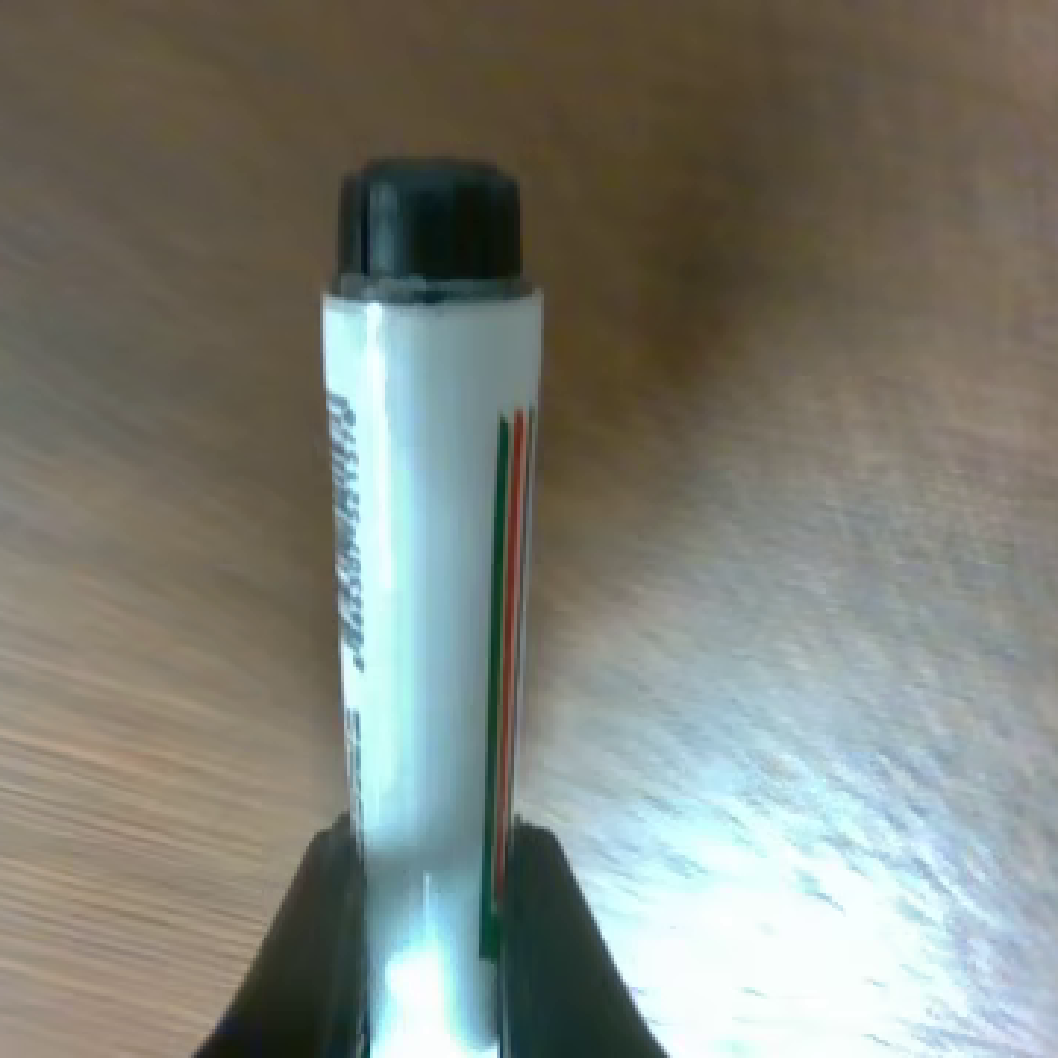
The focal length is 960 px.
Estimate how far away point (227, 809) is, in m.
0.12
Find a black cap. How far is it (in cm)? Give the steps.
Pixel: (427, 207)
Edge pixels: (339, 220), (518, 220)
Apparent span = 518 − 339 = 179 px
True span ≈ 1.3 cm
Distance = focal length × true span / apparent span = 960 × 1.3 / 179 = 7.0 cm
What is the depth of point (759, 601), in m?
0.10
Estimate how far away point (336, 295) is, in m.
0.07
